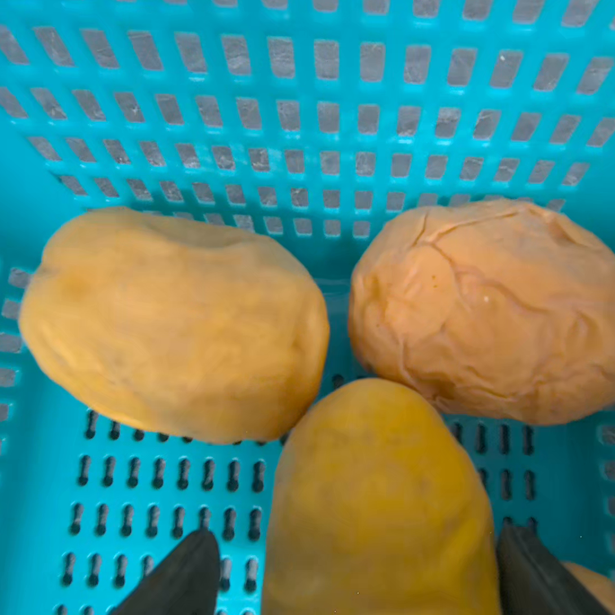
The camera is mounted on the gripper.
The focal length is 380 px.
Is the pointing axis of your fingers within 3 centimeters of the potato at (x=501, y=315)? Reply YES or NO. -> NO
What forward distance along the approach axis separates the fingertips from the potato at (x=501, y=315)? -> approx. 2.5 centimeters
